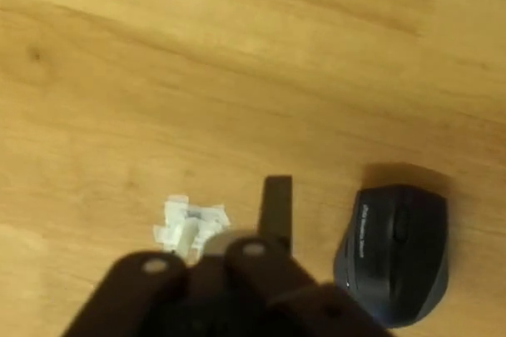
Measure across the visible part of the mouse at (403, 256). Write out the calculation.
Physical size ≈ 6.7 cm
Endpoints: (335, 255), (448, 257)
Apparent size = √((448 − 335)² + (257 − 255)²) = 113 px
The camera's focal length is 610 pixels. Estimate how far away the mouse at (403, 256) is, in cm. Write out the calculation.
Depth = focal length × physical size ÷ apparent size = 610 × 6.7 ÷ 113 = 36.2 cm
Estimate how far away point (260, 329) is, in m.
0.105
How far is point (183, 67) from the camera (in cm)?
35.0
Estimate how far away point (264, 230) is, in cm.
13.2
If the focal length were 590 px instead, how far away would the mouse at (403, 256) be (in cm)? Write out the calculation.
Depth = focal length × physical size ÷ apparent size = 590 × 6.7 ÷ 113 = 35.0 cm
